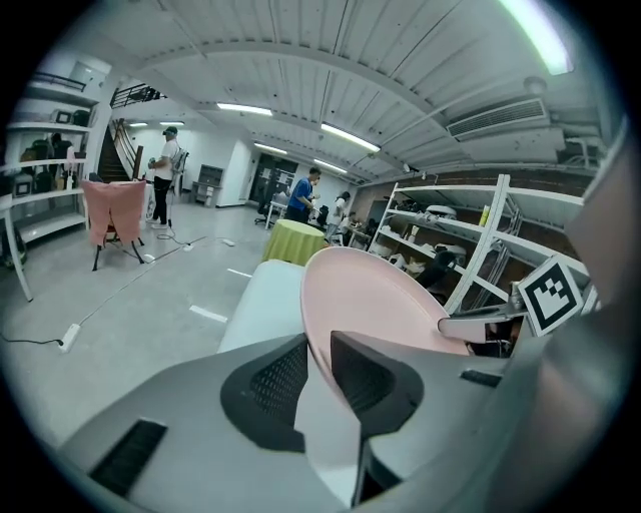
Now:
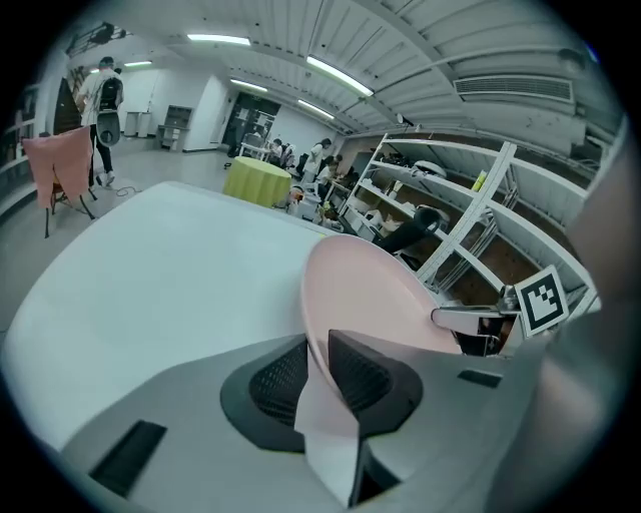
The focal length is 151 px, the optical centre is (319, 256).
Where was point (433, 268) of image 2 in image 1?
[457, 300]
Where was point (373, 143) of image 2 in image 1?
[384, 191]
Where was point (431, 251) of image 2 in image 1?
[453, 286]
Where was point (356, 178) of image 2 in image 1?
[373, 225]
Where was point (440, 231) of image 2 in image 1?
[458, 267]
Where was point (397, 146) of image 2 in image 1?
[408, 193]
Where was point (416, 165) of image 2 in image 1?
[428, 210]
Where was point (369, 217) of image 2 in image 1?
[393, 261]
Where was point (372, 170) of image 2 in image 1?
[388, 217]
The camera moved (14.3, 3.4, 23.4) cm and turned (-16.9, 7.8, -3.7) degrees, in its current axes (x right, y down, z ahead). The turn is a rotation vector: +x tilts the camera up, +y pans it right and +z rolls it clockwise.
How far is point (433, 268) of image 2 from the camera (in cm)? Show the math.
Match in image 1: (457, 300)
Lens distortion: too large to triangulate
Depth ≈ 107.1 cm
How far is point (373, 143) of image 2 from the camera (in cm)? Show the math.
Match in image 1: (384, 191)
Lens distortion: too large to triangulate
Depth ≈ 362.9 cm
